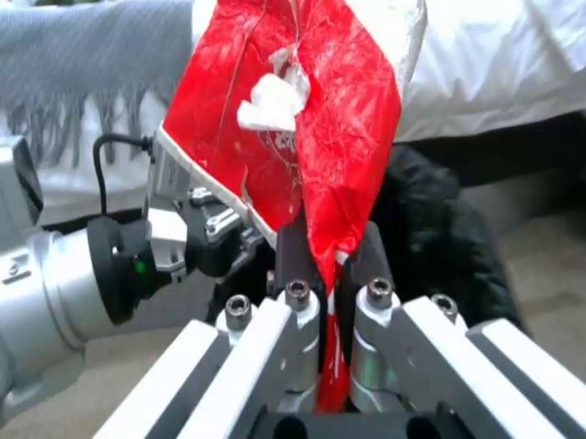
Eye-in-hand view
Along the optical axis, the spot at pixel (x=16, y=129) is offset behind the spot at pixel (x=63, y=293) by 274mm.
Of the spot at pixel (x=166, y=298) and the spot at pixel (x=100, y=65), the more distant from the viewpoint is the spot at pixel (x=166, y=298).
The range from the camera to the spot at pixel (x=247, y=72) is 138mm.
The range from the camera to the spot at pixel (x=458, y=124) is 697mm.
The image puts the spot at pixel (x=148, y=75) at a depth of 529mm.
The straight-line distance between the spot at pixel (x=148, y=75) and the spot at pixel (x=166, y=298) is 383mm.
